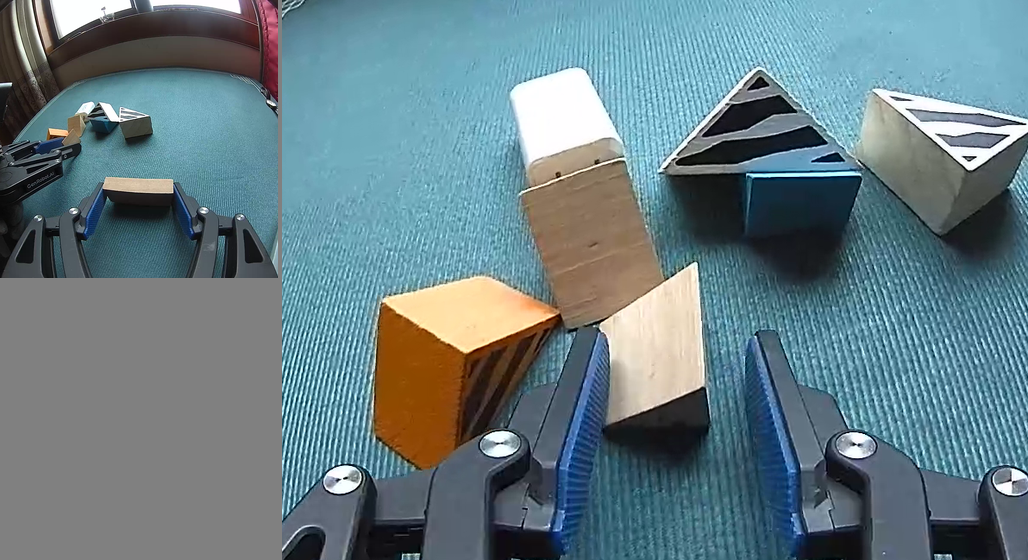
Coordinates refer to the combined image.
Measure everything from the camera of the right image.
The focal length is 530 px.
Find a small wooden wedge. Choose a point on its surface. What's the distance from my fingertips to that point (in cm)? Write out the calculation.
Where the fingertips would meet: pixel (670, 341), depth ≈ 13.1 cm
Small wooden wedge: pixel (657, 359), depth ≈ 11.1 cm
Ahead = object depth - fingertip depth = 11.1 - 13.1 = -2.0 cm
Right of the fingertips ≈ -0.3 cm
Down from the fingertips ≈ -0.1 cm
Total distance = √(ahead² + right² + down²) = √((-2.0)² + (-0.3)² + (-0.1)²) = 2.0 cm
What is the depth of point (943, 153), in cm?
13.1
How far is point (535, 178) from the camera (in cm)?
15.0
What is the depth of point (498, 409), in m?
0.12
